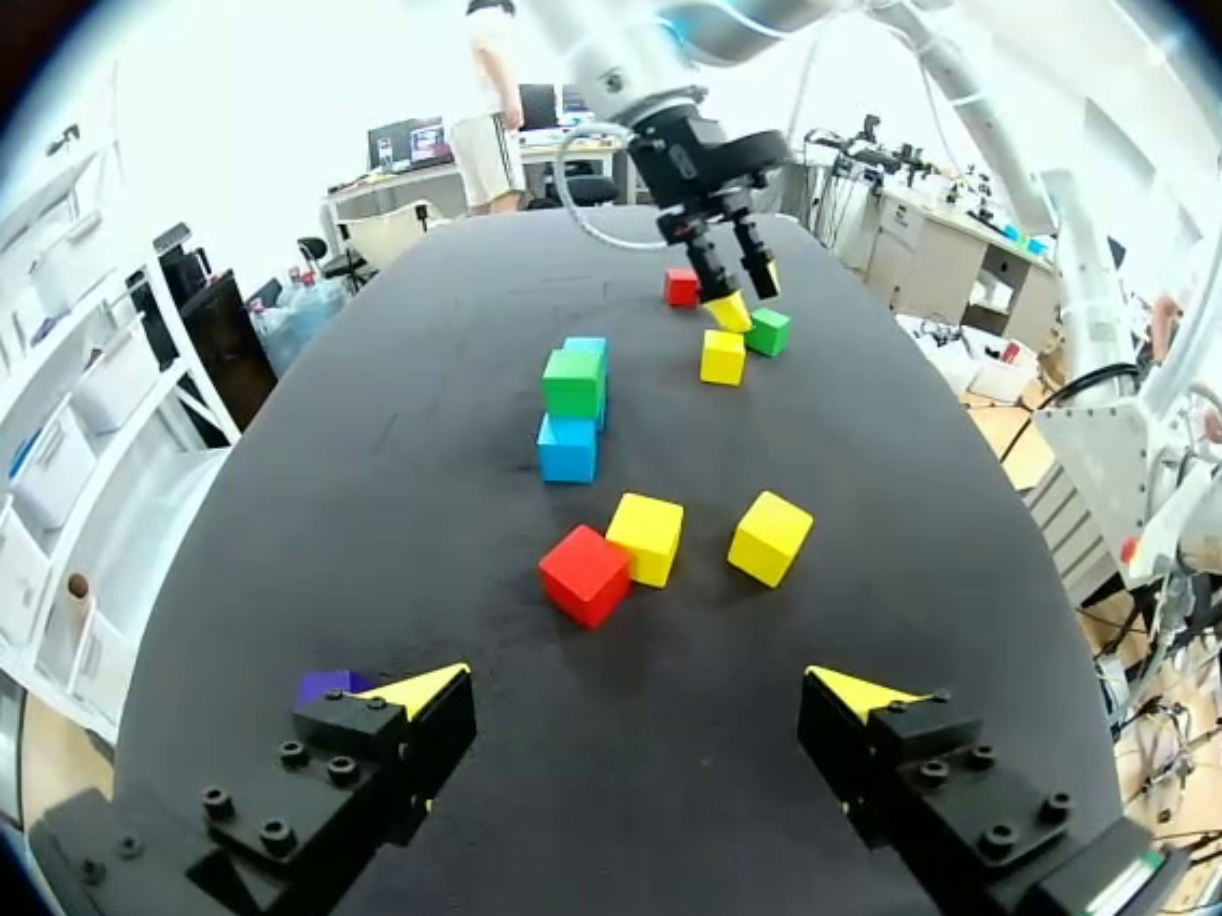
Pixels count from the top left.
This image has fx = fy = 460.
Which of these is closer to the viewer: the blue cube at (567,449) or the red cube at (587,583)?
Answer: That's the red cube.
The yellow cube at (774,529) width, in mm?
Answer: I'd put it at 31mm.
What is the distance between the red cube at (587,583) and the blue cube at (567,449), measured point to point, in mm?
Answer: It comes to 87mm.
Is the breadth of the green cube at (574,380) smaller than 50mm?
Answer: Yes.
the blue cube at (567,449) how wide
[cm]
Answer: Approximately 3.2cm.
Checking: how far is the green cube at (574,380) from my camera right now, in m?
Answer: 0.239m or so.
